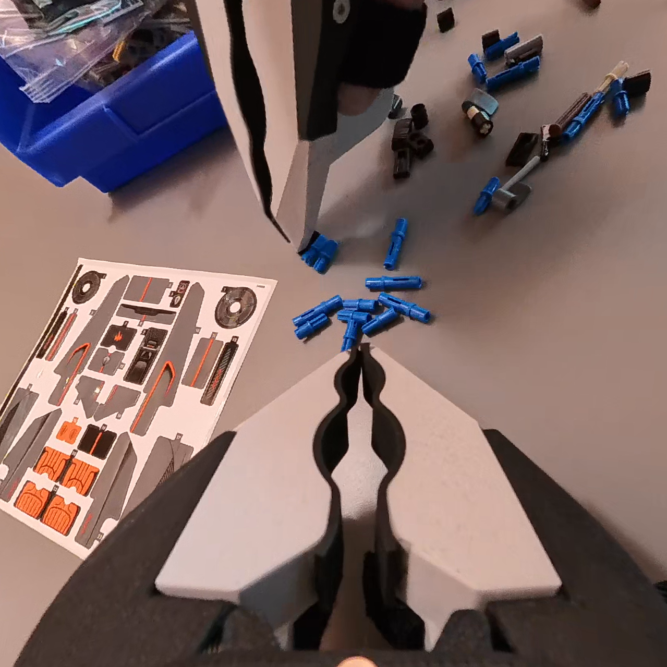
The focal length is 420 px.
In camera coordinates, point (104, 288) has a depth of 275 millimeters.
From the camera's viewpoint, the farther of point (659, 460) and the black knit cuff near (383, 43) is the black knit cuff near (383, 43).
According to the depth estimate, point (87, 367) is 246 millimeters from the camera.
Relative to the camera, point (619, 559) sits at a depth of 59 millimeters.
